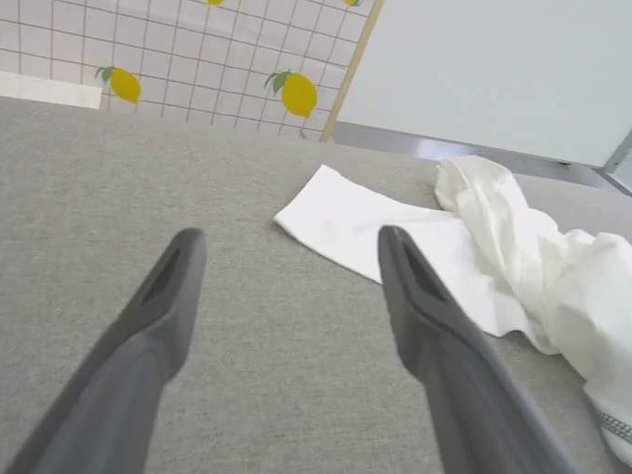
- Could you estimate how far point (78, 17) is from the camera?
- 27.3 in.
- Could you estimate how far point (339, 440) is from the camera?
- 7.6 in.
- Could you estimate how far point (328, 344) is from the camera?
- 9.0 in.
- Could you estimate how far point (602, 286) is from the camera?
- 10.8 in.
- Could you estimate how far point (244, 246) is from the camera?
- 10.2 in.
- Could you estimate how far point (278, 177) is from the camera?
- 13.2 in.
